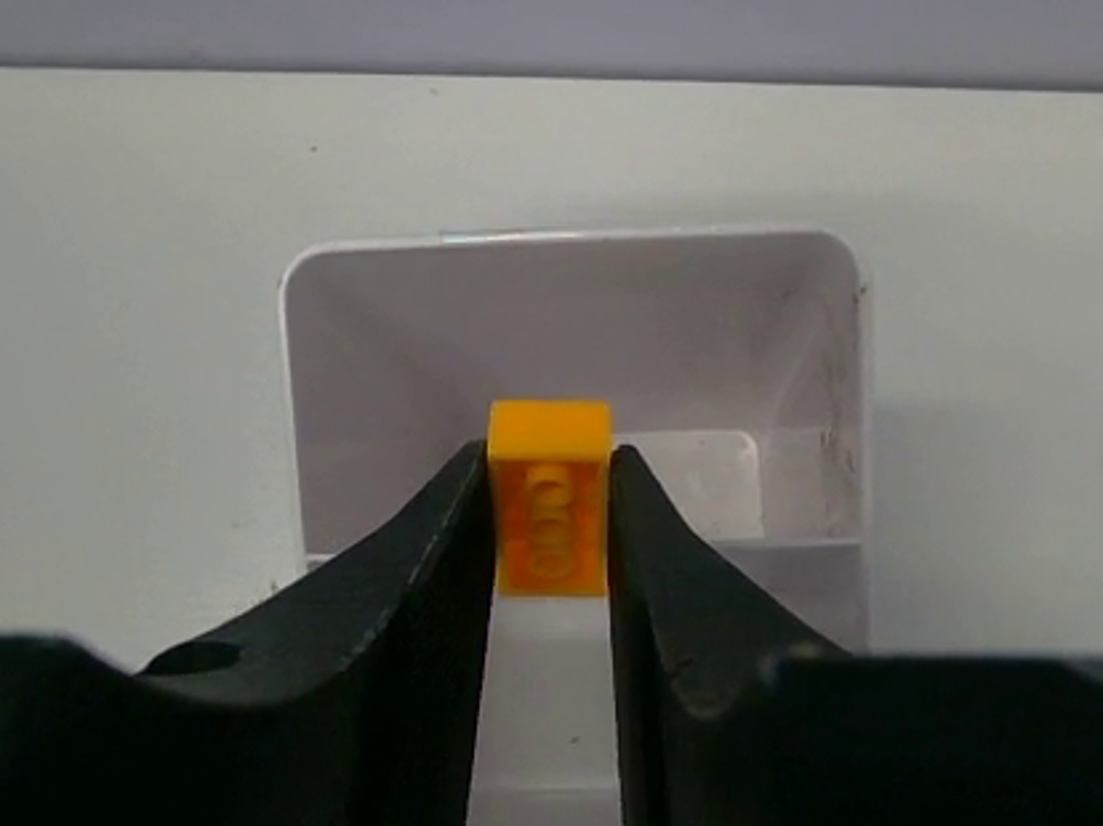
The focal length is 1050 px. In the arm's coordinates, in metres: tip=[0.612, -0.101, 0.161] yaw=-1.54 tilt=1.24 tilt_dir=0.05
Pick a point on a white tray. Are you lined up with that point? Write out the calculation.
White tray: at (342, 385)
Spot straight below the gripper: (549, 460)
Offset right in the picture ≈ -0.042 m
Offset up in the picture ≈ 0.022 m
Picture right, in the arm's axes = (cos(yaw), sin(yaw)) = (cos(-1.54), sin(-1.54)) = (0.031, -1.000)
Picture up, in the arm's axes = (-sin(yaw), cos(yaw)) = (1.000, 0.031)
Move = offset right × picture right + offset up × picture up = -0.042 × (0.031, -1.000) + 0.022 × (1.000, 0.031) = (0.021, 0.043) m
New position = tip + move = (0.612, -0.101) + (0.021, 0.043) = (0.633, -0.058) m
Length of the move = √(0.021² + 0.043²) = 0.048 m
Lined up (within 0.02 m)? 0.048 ≥ 0.02, so no
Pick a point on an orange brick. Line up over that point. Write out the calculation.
Orange brick: at (550, 496)
Spot straight below the gripper: (549, 460)
Offset right in the picture ≈ 0.003 m
Offset up in the picture ≈ -0.011 m
Picture right, in the arm's axes = (cos(yaw), sin(yaw)) = (cos(-1.54), sin(-1.54)) = (0.031, -1.000)
Picture up, in the arm's axes = (-sin(yaw), cos(yaw)) = (1.000, 0.031)
Move = offset right × picture right + offset up × picture up = 0.003 × (0.031, -1.000) + (-0.011) × (1.000, 0.031) = (-0.011, -0.003) m
New position = tip + move = (0.612, -0.101) + (-0.011, -0.003) = (0.601, -0.104) m
Length of the move = √((-0.011)² + (-0.003)²) = 0.011 m
Already lined up (within 0.02 m)? 0.011 < 0.02, so yes
